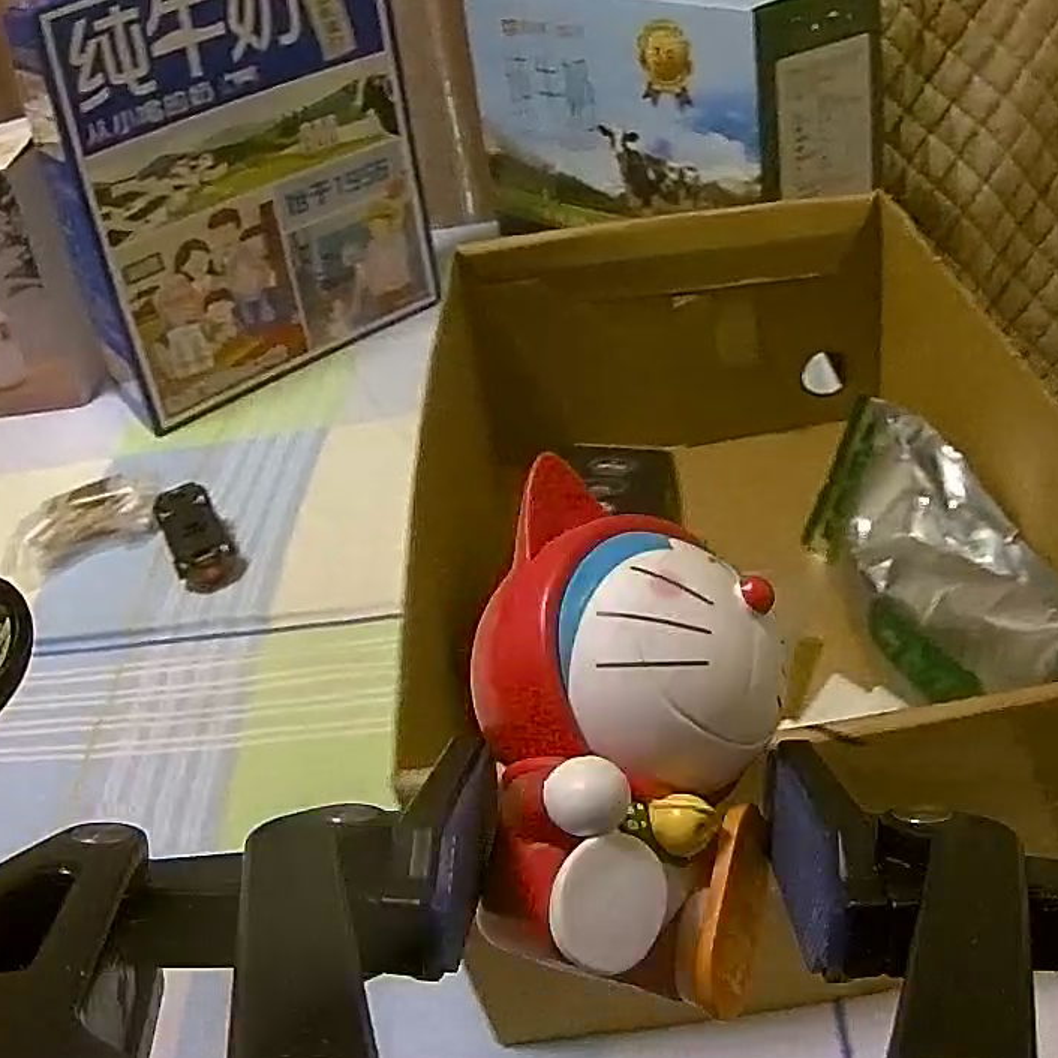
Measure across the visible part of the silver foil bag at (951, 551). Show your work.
Physical size ≈ 6.9 cm
Edges: (853, 612), (1009, 517)
Size in pixels = sqrt((1009 - 853)^2 + (612 - 517)^2) = 183 px
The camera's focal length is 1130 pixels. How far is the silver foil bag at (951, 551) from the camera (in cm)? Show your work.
Depth = focal length * physical size / size in pixels = 1130 * 6.9 / 183 = 42.6 cm
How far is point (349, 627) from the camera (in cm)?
51.1
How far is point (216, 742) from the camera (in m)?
0.456
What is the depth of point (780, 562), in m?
0.512
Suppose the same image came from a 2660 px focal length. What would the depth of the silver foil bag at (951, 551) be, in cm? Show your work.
Depth = focal length * physical size / size in pixels = 2660 * 6.9 / 183 = 100.3 cm
